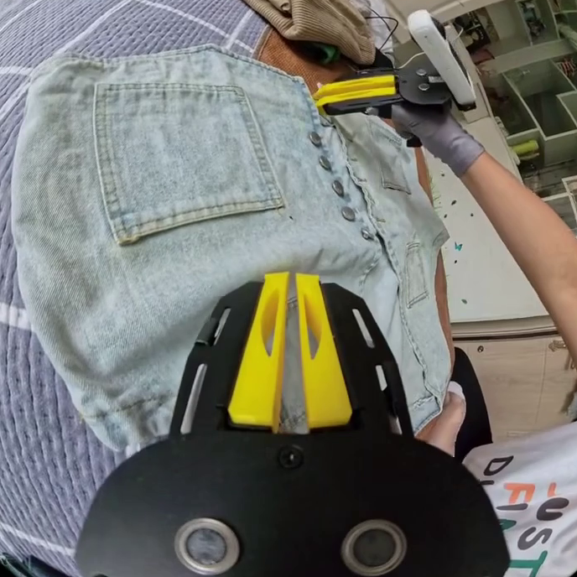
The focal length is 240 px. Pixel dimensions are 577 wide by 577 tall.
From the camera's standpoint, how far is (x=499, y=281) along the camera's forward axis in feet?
5.97

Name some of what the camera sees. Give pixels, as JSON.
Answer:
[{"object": "patch pocket", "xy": [183, 155]}, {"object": "light blue denim shorts", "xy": [165, 203]}]

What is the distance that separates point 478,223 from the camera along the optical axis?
1939mm

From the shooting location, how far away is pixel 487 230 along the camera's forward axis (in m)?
1.87

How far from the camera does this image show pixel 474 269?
2021mm
